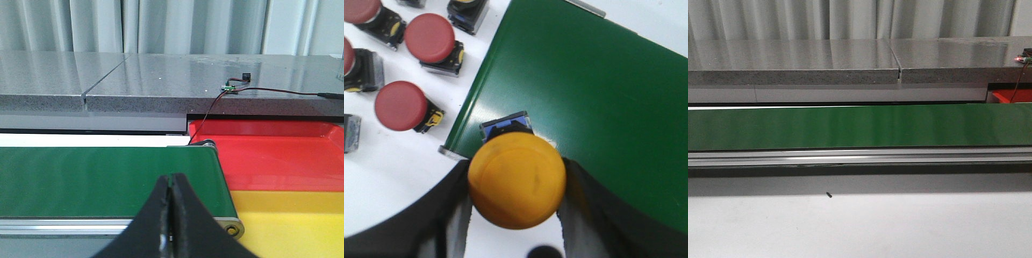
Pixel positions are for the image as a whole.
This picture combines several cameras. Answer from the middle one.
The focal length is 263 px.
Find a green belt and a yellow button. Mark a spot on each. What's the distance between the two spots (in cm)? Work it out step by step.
Green belt: pixel (597, 107), depth ≈ 22.0 cm
Yellow button: pixel (517, 180), depth ≈ 10.1 cm
Offset in the image plane ≈ 7.4 cm
Depth offset = 22.0 - 10.1 = 11.9 cm
Distance = √(offset in the image plane² + depth offset²) = √(7.4² + 11.9²) = 14.0 cm
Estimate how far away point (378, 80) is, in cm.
25.8
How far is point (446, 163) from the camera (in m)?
0.275
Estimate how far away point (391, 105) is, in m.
0.201
